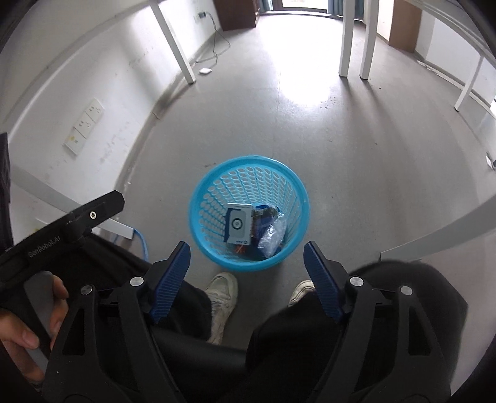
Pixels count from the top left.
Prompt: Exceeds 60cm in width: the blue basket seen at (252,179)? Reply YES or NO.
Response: NO

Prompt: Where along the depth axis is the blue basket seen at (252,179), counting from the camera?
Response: 0.546m

